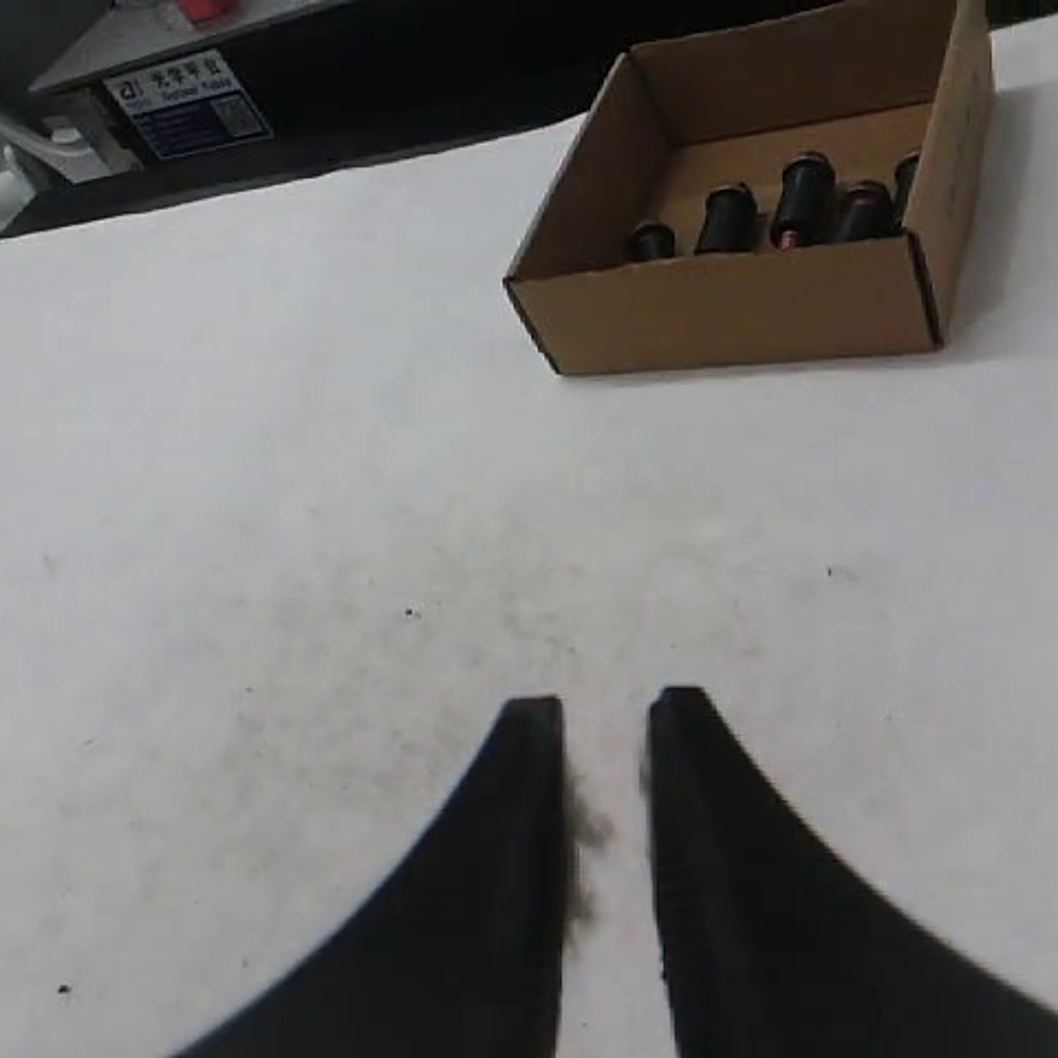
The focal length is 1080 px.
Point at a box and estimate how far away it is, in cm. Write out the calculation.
Location: (721, 309)
Edges: (544, 199), (980, 172)
Size in pixels = sqrt((980 - 544)^2 + (199 - 172)^2) = 437 px
Actual size ≈ 15.8 cm
Distance = focal length * actual size / size in pixels = 1080 * 15.8 / 437 = 39.0 cm
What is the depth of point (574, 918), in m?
0.272
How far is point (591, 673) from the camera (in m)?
0.320
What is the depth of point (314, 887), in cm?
31.0
